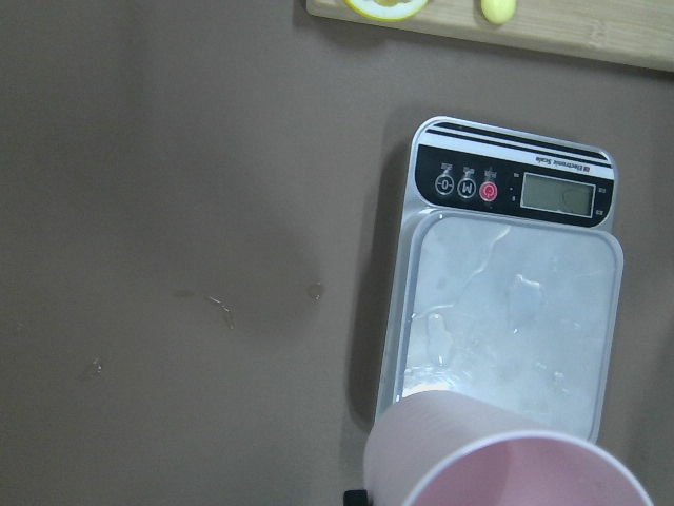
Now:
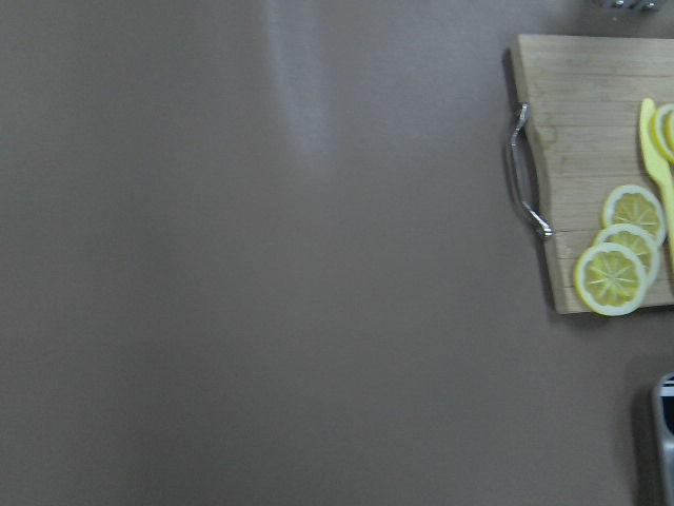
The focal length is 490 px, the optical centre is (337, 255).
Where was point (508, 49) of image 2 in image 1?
out of view
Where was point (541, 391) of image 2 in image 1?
[264, 117]
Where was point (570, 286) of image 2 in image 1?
out of view
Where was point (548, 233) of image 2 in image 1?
out of view
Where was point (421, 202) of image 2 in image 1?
out of view
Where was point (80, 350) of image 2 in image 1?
out of view
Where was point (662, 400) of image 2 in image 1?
[419, 148]
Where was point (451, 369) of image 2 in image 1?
[126, 58]
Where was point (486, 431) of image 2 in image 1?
[169, 155]
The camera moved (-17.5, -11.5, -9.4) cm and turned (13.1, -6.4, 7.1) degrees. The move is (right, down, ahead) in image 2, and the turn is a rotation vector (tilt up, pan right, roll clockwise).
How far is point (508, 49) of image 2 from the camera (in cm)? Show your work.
In image 1: out of view, so can't triangulate
Depth ≈ 43.2 cm
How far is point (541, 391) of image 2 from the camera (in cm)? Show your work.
In image 1: (264, 117)
Lens distortion: small
With the camera's turn undone = (264, 117) rotated by (-13.1, 6.4, -7.1) degrees = (312, 239)
Parallax in x = 312 − 541 = -229 px
Pixels from centre = 312 − 337 = -25 px
Depth = (focal length × move right − pixels from centre × move ahead) ÷ parallax = (490 × (-17.5) − (-25) × (-9.4)) ÷ (-229) = (-8575 − 235) ÷ (-229) = -8810 ÷ (-229) = 38.5 cm
